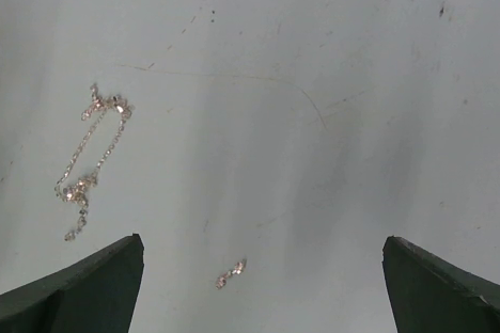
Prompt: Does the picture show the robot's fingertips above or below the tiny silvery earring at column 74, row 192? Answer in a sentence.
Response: In the picture, the robot's fingertips are below the tiny silvery earring at column 74, row 192.

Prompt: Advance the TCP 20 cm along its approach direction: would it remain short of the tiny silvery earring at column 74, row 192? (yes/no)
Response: no

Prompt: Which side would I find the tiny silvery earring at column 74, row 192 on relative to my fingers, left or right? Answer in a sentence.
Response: To center on the tiny silvery earring at column 74, row 192, the arm must translate left.

